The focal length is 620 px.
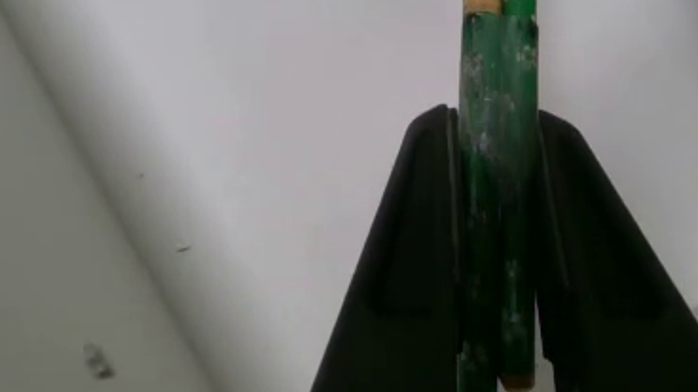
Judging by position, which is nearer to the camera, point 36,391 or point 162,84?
point 36,391

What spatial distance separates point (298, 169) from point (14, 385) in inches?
4.52

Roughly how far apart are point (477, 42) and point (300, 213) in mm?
145

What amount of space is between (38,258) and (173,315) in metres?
0.066

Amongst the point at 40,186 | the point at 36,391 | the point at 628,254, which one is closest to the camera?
the point at 628,254

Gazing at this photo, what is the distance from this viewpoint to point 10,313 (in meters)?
0.165

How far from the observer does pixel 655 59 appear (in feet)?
0.747

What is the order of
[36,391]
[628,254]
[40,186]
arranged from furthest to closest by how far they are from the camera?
[40,186]
[36,391]
[628,254]

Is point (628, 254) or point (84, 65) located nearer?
point (628, 254)

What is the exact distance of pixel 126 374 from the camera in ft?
0.640

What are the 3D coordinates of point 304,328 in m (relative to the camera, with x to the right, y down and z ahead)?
(-0.015, 0.049, 0.241)

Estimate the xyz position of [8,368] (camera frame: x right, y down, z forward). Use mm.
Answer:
(-74, 38, 154)

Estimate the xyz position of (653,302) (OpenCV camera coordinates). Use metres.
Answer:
(0.041, 0.014, 0.080)

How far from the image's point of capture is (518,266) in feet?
0.316

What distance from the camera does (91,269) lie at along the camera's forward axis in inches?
8.26

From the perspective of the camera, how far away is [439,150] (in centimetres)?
10.7

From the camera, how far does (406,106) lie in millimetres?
236

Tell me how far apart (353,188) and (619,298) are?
0.161 m

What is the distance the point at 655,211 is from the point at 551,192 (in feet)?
0.514

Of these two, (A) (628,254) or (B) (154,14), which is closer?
(A) (628,254)

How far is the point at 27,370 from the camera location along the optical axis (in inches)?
6.29

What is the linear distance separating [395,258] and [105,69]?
0.195 m

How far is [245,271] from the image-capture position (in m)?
0.244
